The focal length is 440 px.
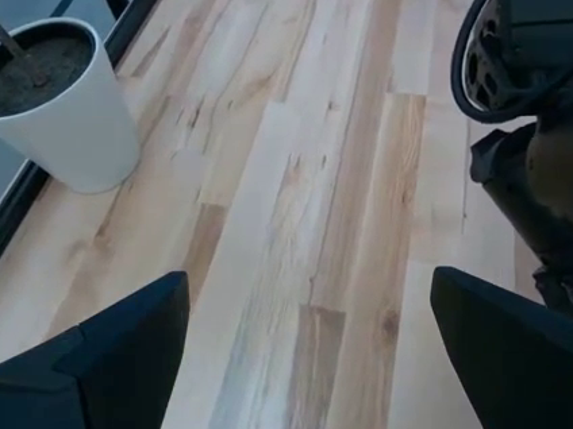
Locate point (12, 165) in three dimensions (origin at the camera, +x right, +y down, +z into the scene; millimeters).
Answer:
(-1173, -211, 1813)

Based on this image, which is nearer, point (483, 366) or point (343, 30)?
point (483, 366)

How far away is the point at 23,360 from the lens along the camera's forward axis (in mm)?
61

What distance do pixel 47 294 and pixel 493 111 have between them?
1.309 ft

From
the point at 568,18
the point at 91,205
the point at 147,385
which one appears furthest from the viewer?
the point at 91,205

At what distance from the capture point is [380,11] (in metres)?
0.598

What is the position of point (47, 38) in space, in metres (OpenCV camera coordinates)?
(-0.243, -0.179, 0.431)

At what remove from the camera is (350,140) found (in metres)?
0.473

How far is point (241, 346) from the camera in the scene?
1.181 ft

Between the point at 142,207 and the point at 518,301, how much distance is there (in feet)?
1.369

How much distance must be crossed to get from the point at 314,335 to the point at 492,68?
0.765 ft

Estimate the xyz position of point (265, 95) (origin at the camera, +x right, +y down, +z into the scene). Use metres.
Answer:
(-0.026, -0.145, 0.528)

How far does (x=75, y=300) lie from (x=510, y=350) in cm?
40.2

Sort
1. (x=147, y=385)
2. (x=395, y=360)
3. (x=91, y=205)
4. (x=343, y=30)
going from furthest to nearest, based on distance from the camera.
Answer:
(x=343, y=30) → (x=91, y=205) → (x=395, y=360) → (x=147, y=385)

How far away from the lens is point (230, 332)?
0.368 m

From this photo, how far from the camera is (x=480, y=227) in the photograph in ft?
1.310

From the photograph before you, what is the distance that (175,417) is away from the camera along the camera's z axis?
1.093ft

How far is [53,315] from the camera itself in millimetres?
392

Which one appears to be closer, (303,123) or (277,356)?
(277,356)

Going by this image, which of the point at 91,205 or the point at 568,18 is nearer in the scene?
the point at 568,18

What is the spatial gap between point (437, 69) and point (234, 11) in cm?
30.9

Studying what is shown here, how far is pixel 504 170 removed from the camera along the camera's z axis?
0.814 feet

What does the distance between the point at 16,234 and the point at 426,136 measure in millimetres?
446
